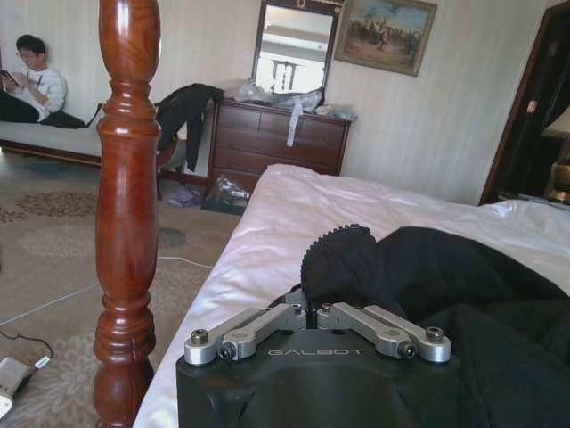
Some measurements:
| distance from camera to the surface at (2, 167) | 117.2 inches. |
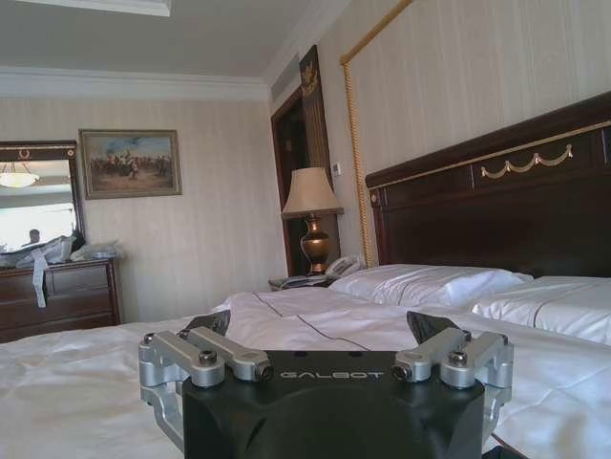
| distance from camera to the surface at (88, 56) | 117.7 inches. |
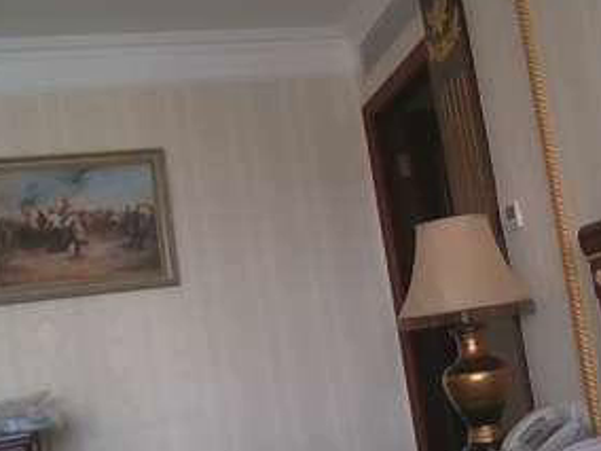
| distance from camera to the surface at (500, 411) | 97.8 inches. |
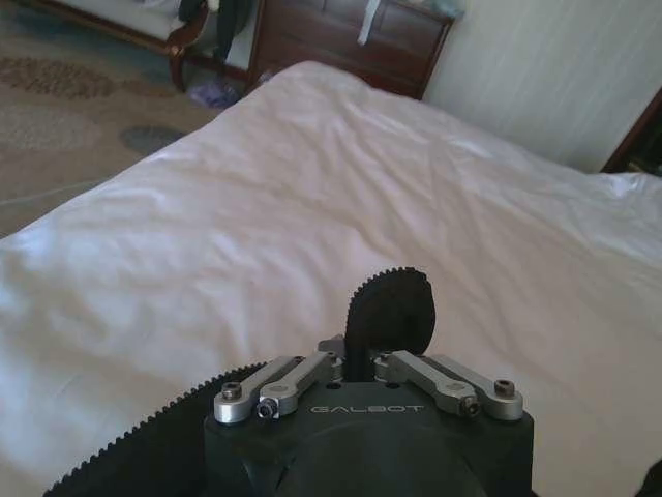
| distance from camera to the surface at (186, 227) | 16.8 inches. |
